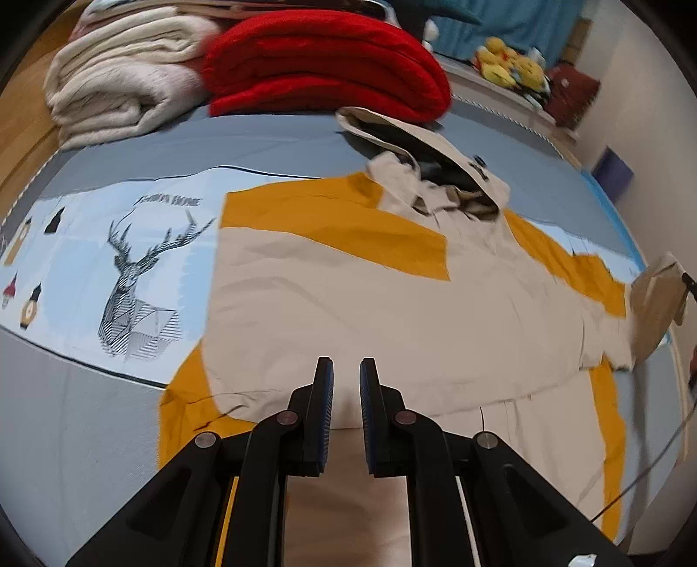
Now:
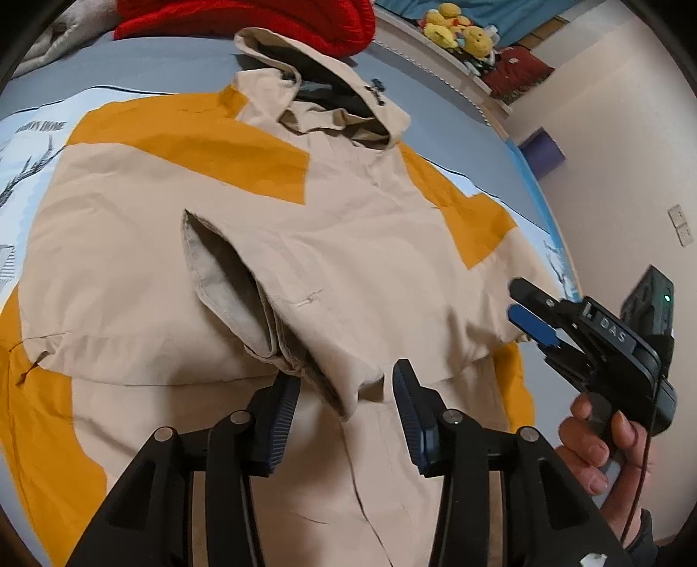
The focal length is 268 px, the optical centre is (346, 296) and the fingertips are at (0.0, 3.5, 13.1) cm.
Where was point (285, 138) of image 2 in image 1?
[421, 222]
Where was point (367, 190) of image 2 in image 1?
[490, 260]
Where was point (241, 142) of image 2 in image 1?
[395, 232]
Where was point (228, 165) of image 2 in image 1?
[388, 251]
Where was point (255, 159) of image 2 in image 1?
[407, 245]
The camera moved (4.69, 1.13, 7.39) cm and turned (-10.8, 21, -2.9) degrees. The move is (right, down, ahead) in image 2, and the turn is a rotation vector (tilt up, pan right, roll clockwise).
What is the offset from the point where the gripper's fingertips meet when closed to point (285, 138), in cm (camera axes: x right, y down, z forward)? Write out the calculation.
Same point in image 1: (421, 222)
Lens distortion: too large to triangulate
Estimated depth ≈ 24.0 cm
Right of the camera ≈ -6.4 cm
Down from the camera ≈ -16.5 cm
From the fingertips = (right, down, depth) - fingertips = (-6.4, -16.5, 24.0) - (0.0, 3.5, 13.1) = (-6.4, -20.0, 10.9) cm
Would closing now pinch that exact spot? no
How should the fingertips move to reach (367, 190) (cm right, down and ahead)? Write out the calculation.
Same point in image 1: (490, 260)
Lens distortion: too large to triangulate
Estimated depth ≈ 28.2 cm
Right of the camera ≈ 2.3 cm
Down from the camera ≈ -11.7 cm
From the fingertips = (right, down, depth) - fingertips = (2.3, -11.7, 28.2) - (0.0, 3.5, 13.1) = (2.3, -15.2, 15.1) cm
Would closing now pinch that exact spot? no
